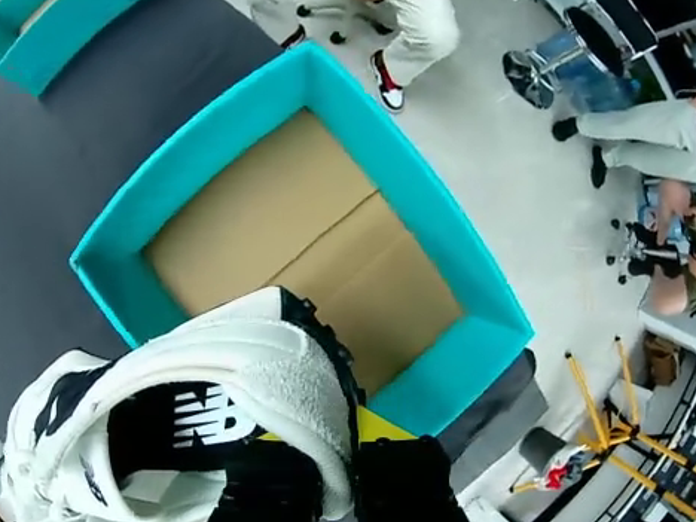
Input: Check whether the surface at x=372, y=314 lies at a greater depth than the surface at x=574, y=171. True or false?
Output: false
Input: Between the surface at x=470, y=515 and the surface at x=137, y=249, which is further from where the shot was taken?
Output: the surface at x=470, y=515
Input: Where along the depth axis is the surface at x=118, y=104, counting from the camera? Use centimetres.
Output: about 32.0 cm
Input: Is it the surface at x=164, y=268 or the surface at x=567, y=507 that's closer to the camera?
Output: the surface at x=164, y=268
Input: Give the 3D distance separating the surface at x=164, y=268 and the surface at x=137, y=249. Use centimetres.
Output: about 4.4 cm
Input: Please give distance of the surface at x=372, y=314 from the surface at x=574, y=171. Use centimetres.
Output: about 172.4 cm
